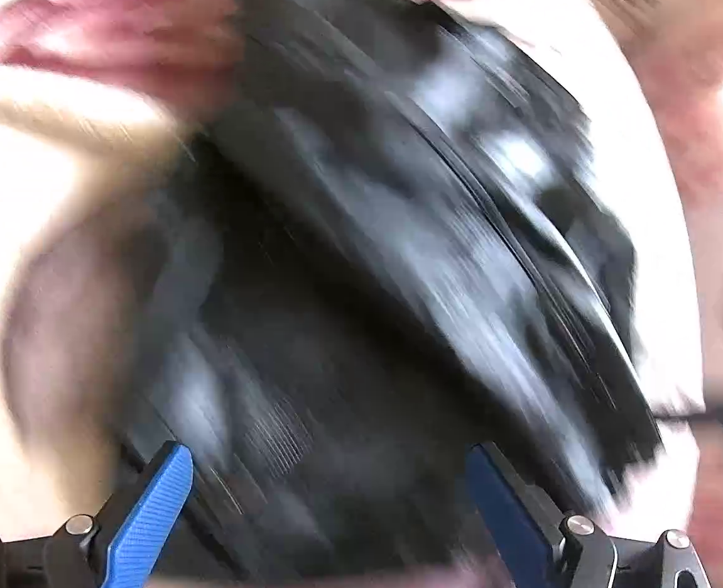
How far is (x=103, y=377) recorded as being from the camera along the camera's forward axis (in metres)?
0.165

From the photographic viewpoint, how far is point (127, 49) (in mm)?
209

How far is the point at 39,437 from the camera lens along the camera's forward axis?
5.59 inches

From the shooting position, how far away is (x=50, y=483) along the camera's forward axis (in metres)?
0.138
